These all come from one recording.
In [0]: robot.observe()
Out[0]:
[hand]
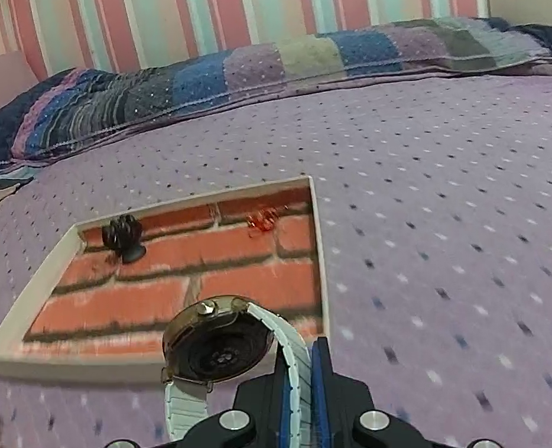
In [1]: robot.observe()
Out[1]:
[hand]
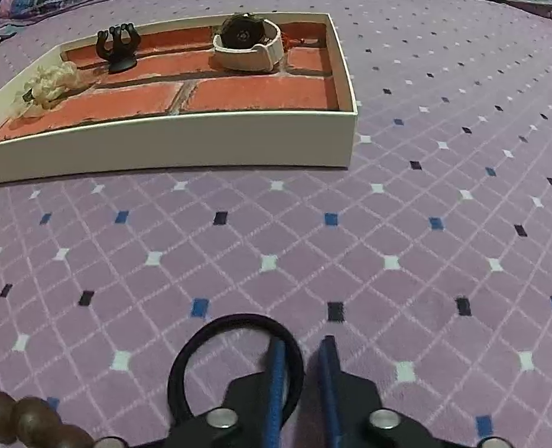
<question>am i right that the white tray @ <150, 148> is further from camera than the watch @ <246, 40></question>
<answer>No</answer>
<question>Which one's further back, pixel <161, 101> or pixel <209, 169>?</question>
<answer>Pixel <161, 101></answer>
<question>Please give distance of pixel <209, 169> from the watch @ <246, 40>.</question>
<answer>19.3 centimetres</answer>
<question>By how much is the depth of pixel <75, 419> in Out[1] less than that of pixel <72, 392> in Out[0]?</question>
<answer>14.5 centimetres</answer>
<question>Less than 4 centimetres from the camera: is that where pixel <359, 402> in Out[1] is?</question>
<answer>No</answer>
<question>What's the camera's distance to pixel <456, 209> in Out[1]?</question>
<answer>17.7 centimetres</answer>
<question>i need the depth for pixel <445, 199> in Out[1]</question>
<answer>18.3 centimetres</answer>
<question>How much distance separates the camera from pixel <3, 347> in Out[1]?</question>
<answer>12.5 centimetres</answer>
